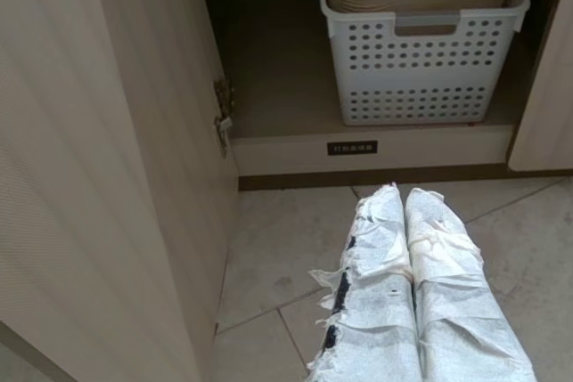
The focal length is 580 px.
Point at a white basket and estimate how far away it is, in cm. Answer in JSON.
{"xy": [414, 78], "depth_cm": 80.5}
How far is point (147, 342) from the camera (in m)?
0.495
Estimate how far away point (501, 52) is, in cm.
76.8
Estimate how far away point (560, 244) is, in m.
0.859
